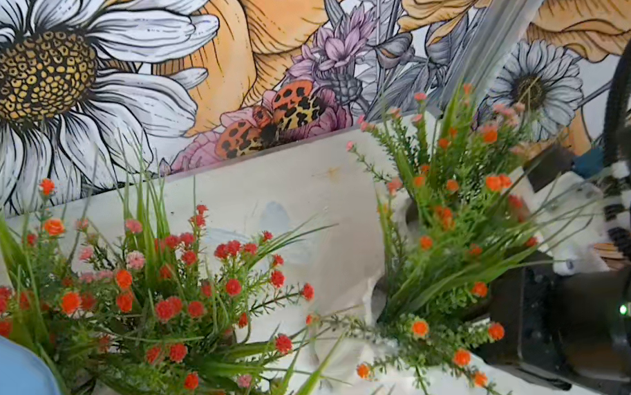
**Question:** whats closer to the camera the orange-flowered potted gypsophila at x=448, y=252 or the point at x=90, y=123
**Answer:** orange-flowered potted gypsophila at x=448, y=252

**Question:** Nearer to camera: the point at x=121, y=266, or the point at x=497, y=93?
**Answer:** point at x=121, y=266

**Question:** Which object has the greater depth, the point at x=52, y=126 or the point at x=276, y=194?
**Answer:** point at x=276, y=194

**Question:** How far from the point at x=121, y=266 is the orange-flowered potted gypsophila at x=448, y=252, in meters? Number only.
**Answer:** 0.213

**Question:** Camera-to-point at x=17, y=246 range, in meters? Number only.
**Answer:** 0.236

